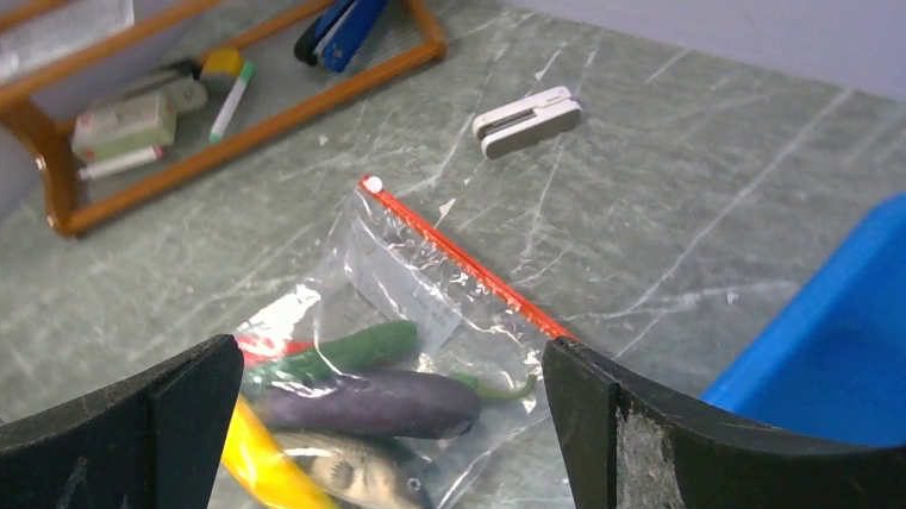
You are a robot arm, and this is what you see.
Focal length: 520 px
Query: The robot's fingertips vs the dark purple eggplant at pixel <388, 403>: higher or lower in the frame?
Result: The robot's fingertips are higher in the frame.
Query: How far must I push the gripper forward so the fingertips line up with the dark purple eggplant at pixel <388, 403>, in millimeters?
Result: Along the tool axis, the dark purple eggplant at pixel <388, 403> sits beyond the tool tip by 97 millimeters.
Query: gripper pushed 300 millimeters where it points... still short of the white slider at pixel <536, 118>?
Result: yep
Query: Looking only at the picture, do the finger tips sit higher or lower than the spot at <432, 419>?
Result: The finger tips are higher in the picture.
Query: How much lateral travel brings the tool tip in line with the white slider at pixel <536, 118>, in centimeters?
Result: The TCP must translate sideways to align with the white slider at pixel <536, 118>, by 12.8 centimeters right.
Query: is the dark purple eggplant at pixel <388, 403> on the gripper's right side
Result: nope
